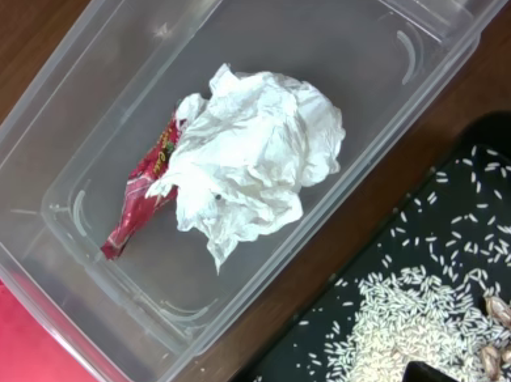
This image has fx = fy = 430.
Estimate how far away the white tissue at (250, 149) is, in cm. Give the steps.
Real span: about 13.1 cm
Opposite edges: (177, 218), (316, 89)
Span in pixels = sqrt((316 - 177)^2 + (218 - 89)^2) = 190 px
Distance = focal length * real span / span in pixels = 430 * 13.1 / 190 = 29.6 cm
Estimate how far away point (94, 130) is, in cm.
35.6
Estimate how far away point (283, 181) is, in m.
0.289
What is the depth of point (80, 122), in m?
0.333
